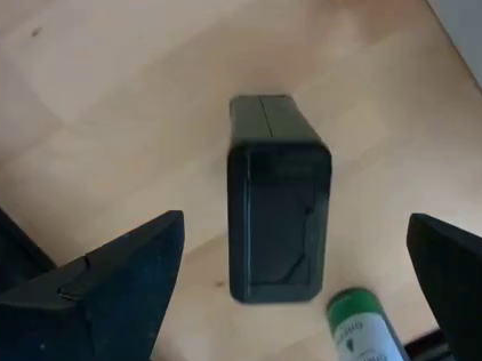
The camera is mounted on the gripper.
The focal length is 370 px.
Which image direction, left or right, takes a centred tool toward the green-capped bottle seen at column 360, row 330?
Answer:
Right
If this photo were rotated a quarter turn clockwise, which part would the green-capped bottle seen at column 360, row 330 end up in, top or bottom?
Answer:
Bottom
